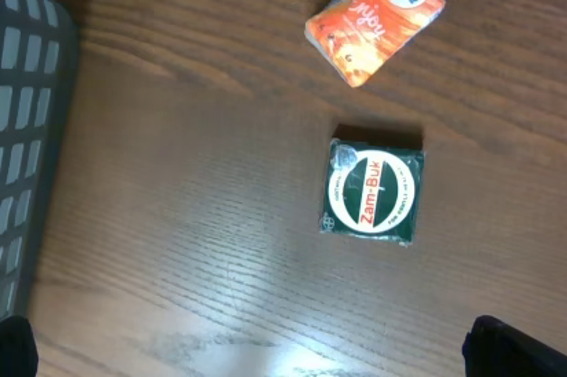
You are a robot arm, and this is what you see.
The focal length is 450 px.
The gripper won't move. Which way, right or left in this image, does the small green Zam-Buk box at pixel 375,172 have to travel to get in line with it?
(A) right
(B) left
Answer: (B) left
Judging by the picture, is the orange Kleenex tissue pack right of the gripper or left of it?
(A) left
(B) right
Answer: (B) right
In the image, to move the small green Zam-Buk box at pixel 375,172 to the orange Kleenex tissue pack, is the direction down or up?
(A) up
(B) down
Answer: (A) up
